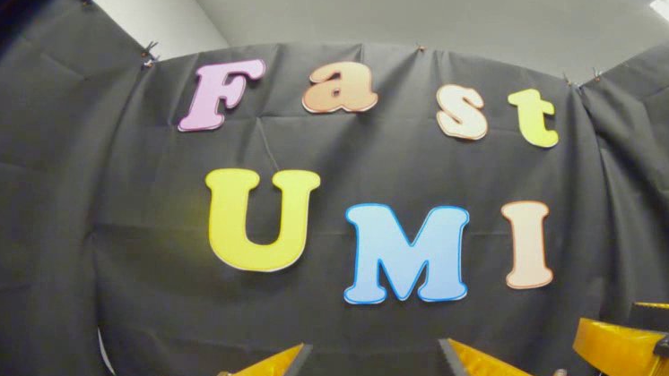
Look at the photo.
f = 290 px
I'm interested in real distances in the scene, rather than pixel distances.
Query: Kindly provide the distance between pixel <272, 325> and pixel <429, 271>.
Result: I'd say 19.5 inches.
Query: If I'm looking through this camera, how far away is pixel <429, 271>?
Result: Its depth is about 29.0 inches.
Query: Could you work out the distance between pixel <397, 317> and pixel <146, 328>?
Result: Approximately 33.5 inches.
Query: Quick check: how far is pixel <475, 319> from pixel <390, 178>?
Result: Best guess: 21.2 inches.
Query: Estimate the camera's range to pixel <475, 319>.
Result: About 26.4 inches from the camera.
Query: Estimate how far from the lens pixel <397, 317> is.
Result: Estimated at 28.3 inches.
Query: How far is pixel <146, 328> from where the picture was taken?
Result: Estimated at 28.2 inches.
